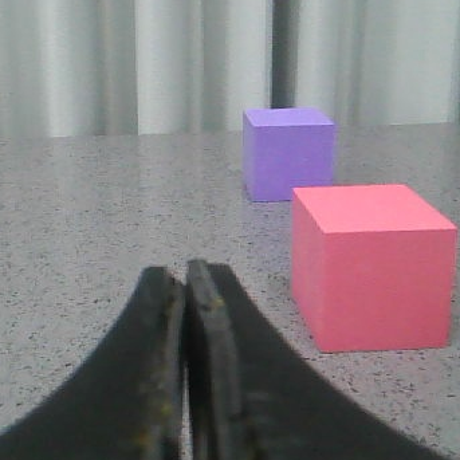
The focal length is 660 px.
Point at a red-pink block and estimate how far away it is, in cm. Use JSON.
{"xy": [374, 250], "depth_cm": 29.4}
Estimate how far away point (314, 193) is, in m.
0.34
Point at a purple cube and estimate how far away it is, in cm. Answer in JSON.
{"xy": [287, 142], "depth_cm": 49.5}
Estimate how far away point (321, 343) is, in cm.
30.8
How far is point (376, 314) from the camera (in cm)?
30.4
